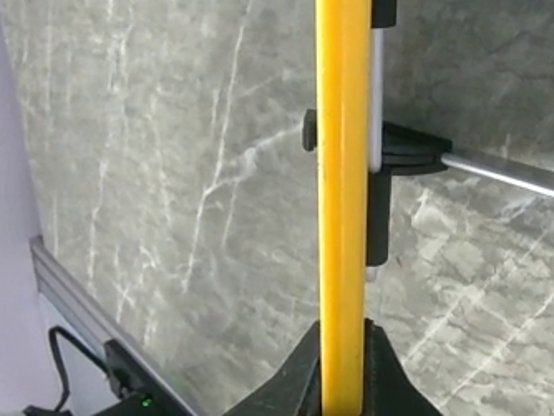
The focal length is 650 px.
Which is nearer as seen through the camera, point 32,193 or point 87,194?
point 87,194

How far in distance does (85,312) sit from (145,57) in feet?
1.179

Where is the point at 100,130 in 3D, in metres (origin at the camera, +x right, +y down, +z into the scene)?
(-0.139, -0.061, 0.555)

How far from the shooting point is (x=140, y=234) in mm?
555

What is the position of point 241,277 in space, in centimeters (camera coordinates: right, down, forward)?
(-2.3, 4.7, 44.1)

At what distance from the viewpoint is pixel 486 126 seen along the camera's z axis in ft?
0.825

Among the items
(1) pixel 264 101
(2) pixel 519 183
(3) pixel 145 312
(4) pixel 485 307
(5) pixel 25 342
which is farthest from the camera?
(5) pixel 25 342

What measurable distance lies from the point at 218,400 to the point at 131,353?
0.495ft

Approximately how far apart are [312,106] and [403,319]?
116 mm

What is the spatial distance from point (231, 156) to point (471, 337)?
0.621 ft

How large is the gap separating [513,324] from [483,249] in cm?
3.5

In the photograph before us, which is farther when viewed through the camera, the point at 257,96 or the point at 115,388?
the point at 115,388

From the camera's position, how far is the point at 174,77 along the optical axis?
435mm

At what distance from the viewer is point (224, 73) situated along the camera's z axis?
1.275ft

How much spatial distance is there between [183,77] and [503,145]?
0.238 meters

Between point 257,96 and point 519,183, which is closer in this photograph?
point 519,183

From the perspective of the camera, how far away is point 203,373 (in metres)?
0.540

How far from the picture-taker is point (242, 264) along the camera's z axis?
1.423 feet

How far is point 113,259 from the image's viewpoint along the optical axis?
0.619m

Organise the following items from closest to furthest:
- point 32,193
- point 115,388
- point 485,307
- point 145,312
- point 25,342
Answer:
point 485,307 → point 145,312 → point 115,388 → point 32,193 → point 25,342

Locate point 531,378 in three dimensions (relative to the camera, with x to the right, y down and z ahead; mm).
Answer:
(109, 73, 265)

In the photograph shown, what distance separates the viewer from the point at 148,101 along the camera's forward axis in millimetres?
474

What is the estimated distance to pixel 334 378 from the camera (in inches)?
3.88
